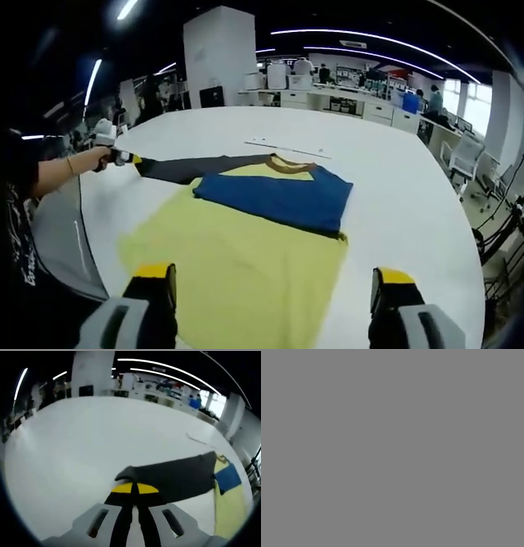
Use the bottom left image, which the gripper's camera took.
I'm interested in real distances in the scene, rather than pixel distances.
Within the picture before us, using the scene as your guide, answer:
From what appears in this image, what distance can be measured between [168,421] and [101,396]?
2.379 m

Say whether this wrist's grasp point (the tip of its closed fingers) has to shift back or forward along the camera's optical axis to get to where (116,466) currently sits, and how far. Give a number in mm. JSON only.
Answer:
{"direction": "forward", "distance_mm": 75}

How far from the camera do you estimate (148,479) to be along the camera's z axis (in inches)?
6.96

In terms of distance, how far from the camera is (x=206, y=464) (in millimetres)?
223

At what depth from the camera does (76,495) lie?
12.5cm

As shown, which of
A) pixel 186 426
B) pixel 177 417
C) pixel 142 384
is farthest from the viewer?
pixel 142 384

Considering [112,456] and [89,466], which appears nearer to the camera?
[89,466]

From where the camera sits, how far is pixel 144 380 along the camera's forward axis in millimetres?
4695

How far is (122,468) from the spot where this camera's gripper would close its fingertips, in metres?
0.076

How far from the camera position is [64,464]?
0.563 feet

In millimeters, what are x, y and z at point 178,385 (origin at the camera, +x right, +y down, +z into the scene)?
(3050, -4172, 4243)

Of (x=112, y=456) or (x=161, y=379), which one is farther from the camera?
(x=161, y=379)

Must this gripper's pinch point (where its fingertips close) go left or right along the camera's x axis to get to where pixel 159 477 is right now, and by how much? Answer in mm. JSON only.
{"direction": "right", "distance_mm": 62}

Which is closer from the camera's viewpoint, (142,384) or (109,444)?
(109,444)

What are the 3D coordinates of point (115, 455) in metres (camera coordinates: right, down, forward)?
(-0.049, 0.022, 0.225)

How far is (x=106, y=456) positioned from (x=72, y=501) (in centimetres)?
14.3

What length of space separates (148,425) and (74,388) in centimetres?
272.6

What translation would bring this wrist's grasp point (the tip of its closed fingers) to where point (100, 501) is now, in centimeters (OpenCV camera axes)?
(-6.1, 5.1, 0.7)

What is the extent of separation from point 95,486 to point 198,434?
0.580 m

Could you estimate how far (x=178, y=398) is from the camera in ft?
13.520

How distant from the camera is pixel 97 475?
17.3 centimetres

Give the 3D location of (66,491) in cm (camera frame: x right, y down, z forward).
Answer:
(-14.4, 9.5, 12.4)

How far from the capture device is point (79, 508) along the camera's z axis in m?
0.108

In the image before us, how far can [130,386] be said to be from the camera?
1754mm

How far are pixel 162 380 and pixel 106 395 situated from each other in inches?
183.31

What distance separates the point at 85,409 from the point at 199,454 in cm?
68.0

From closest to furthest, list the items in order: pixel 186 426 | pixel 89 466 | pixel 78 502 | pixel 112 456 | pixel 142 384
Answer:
1. pixel 78 502
2. pixel 89 466
3. pixel 112 456
4. pixel 186 426
5. pixel 142 384
